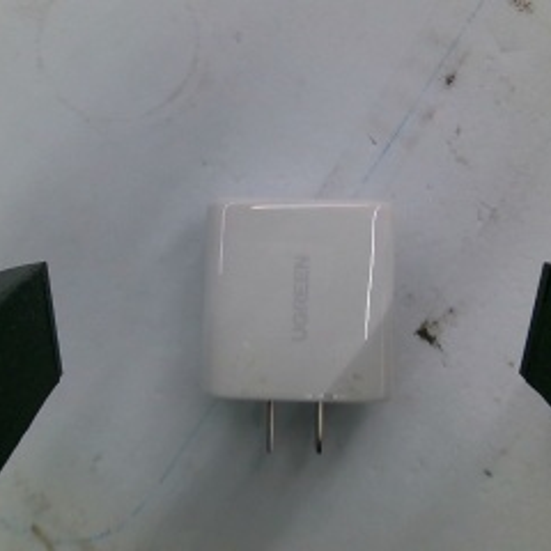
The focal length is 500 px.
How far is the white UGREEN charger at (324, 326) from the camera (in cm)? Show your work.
Physical size ≈ 4.4 cm
Edges: (205, 324), (391, 328)
Size in the image = √((391 - 205)² + (328 - 324)²) = 186 px
Depth = focal length × physical size / size in the image = 500 × 4.4 / 186 = 11.8 cm
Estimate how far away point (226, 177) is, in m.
0.147
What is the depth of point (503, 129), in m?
0.146
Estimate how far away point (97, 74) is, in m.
0.151
